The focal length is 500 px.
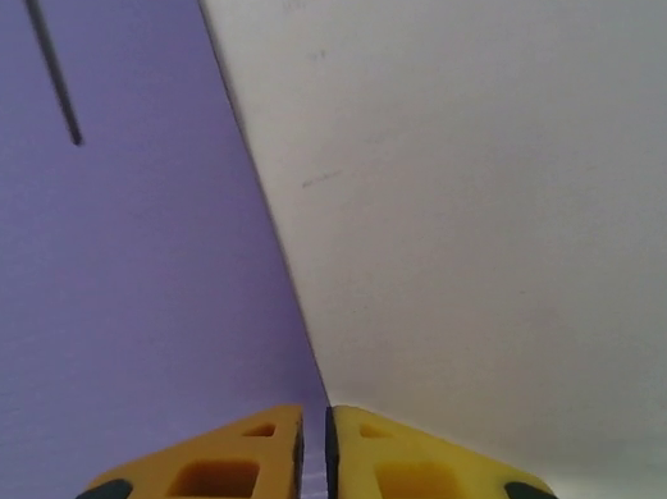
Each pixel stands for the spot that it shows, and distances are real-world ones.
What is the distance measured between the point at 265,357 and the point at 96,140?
6.2 cm

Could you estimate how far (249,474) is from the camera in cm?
7.1

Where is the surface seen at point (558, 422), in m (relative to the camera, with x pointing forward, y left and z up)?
(0.091, -0.041, -0.031)

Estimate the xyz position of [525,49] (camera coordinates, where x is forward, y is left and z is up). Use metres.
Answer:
(0.081, -0.031, 0.032)

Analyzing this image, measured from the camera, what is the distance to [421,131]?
89 millimetres

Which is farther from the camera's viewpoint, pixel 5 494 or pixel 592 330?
pixel 5 494

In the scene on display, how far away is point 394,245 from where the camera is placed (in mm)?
95

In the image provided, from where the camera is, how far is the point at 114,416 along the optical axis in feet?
0.409

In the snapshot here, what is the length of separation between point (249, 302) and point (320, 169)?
0.105ft

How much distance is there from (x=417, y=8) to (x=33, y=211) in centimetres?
10.1

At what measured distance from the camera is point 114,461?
128 millimetres

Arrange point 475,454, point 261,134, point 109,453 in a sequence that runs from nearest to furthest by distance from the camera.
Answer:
point 475,454
point 261,134
point 109,453

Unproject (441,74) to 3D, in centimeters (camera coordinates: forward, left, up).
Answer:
(8.6, -1.8, 3.0)

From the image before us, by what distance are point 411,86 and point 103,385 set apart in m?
0.102

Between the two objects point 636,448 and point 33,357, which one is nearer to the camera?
point 636,448

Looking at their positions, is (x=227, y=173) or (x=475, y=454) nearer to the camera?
(x=475, y=454)

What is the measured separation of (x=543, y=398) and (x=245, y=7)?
9.2 centimetres

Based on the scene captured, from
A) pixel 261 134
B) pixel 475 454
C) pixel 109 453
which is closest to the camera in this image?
pixel 475 454

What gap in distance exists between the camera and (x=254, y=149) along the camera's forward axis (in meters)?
0.100

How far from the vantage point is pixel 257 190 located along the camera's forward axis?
0.100m

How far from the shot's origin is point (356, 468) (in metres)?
0.068

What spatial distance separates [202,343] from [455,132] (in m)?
0.070

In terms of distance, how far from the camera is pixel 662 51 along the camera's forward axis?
0.076 m
